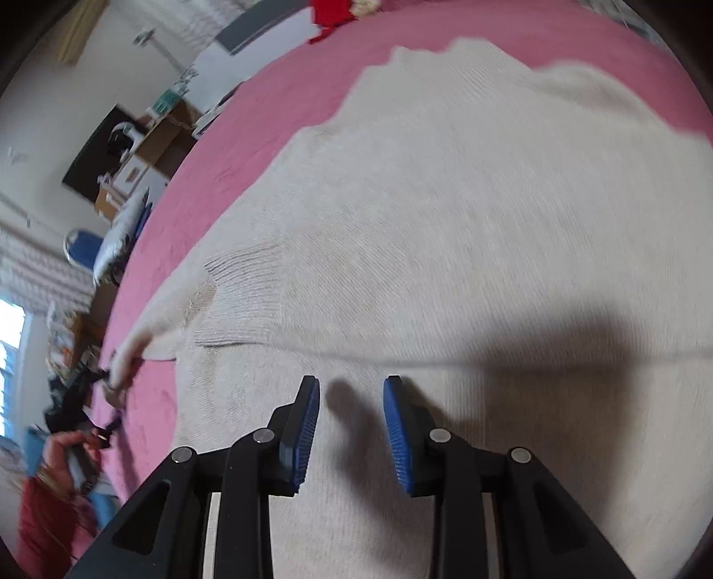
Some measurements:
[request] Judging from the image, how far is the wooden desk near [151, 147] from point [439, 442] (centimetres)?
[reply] 210.0 centimetres.
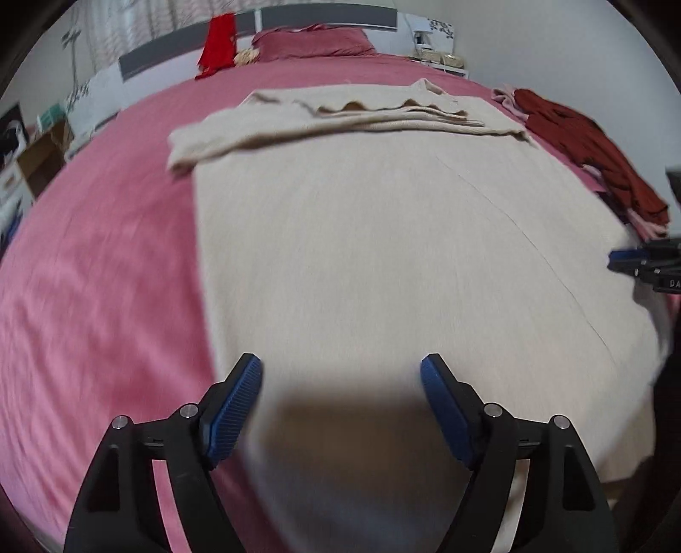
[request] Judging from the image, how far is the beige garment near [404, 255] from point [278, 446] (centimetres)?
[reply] 12.4 centimetres.
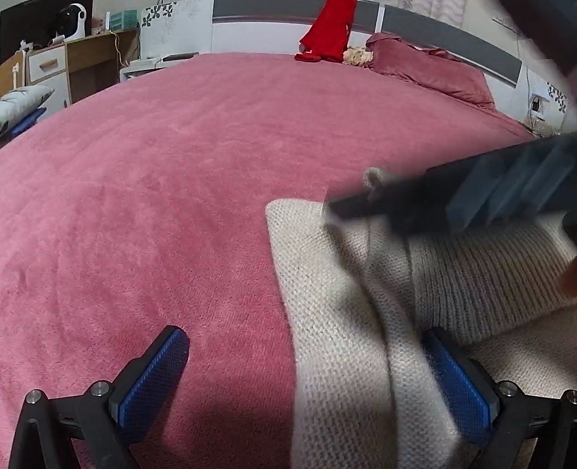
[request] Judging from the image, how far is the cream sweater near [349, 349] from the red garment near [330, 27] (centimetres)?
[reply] 152.2 centimetres.
